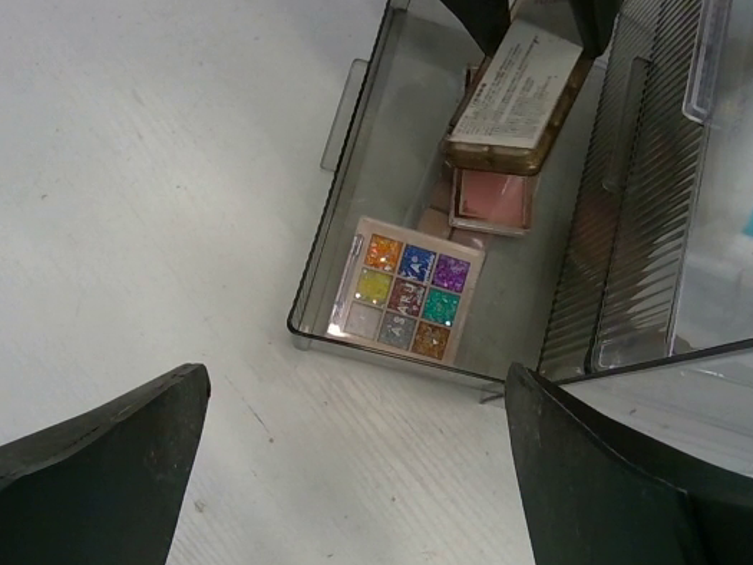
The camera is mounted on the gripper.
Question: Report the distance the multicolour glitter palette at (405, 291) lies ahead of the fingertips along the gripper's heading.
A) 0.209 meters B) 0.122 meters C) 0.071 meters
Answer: B

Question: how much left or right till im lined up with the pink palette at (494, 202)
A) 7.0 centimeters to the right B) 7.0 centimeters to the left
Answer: A

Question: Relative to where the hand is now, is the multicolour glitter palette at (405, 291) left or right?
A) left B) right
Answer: B

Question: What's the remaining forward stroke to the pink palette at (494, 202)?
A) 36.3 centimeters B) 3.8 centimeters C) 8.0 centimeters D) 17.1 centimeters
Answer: D

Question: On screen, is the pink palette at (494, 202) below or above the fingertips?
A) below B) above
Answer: B

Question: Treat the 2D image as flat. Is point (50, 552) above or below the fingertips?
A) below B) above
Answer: A

